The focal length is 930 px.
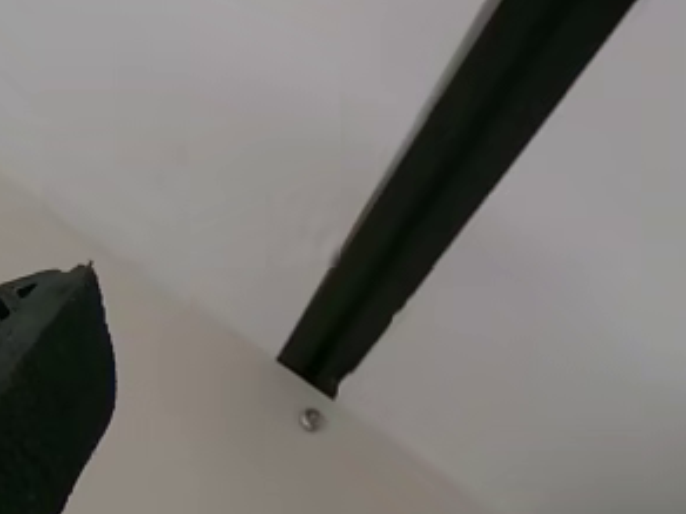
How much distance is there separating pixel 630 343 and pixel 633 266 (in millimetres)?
47

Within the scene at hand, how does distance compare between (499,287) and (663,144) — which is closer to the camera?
(663,144)

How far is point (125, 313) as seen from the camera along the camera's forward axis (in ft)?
1.73

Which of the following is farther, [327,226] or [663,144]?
[327,226]

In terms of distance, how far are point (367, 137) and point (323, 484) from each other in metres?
0.20

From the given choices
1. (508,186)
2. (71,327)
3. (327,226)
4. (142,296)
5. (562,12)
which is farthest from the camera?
(142,296)

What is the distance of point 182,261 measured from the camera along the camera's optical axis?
0.53m

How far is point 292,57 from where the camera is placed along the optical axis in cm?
39.7

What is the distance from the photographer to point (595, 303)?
1.307 feet

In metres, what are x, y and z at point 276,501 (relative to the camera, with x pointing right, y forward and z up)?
(-0.033, 0.495, -0.127)

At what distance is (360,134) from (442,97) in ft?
0.17

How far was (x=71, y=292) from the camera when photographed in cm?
11.1

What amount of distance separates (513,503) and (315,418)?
12.1 centimetres

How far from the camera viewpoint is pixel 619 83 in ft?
1.06

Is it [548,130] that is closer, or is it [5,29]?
[548,130]

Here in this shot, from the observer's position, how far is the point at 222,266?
51.4 centimetres

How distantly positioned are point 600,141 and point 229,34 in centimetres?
16.8

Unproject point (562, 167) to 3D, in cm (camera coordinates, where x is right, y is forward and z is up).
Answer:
(8.8, 36.0, 3.6)

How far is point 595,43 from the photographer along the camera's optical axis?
31.4 centimetres

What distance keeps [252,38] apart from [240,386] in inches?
8.14

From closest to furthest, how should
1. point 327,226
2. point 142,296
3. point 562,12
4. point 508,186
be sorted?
point 562,12, point 508,186, point 327,226, point 142,296

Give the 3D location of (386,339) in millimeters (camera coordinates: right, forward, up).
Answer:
(24, 485, -43)

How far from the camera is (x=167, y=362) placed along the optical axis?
519 mm
